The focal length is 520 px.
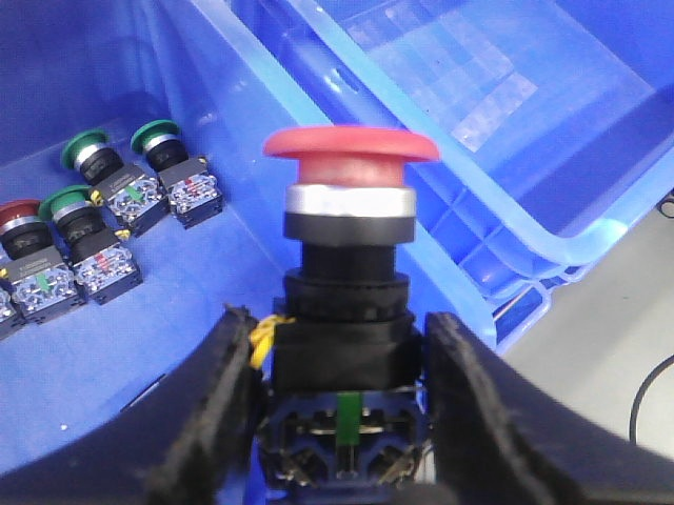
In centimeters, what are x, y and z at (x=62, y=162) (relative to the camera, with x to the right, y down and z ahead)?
(-19.7, -4.9, 37.4)

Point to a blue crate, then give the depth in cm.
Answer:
(191,63), 32.9 cm

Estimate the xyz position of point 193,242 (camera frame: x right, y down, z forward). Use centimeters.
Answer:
(-10.9, 0.9, 39.1)

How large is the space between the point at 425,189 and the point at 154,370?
0.214 meters

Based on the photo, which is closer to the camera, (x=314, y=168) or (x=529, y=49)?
(x=314, y=168)

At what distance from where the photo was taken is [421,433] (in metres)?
0.108

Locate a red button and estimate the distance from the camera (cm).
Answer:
(350, 147), 10.2 cm

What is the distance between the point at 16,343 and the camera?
0.339 metres

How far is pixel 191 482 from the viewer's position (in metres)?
0.062

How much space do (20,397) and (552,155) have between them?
0.482m

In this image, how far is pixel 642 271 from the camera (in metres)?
1.350

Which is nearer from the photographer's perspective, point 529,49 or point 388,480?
point 388,480

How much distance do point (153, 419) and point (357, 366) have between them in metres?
0.043

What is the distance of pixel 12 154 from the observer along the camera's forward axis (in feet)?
1.251

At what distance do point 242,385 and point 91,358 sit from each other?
11.67 inches

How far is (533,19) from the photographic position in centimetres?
59.6

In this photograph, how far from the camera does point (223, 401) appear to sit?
80mm

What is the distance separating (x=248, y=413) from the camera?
0.318 feet

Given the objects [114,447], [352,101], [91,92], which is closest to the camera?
[114,447]
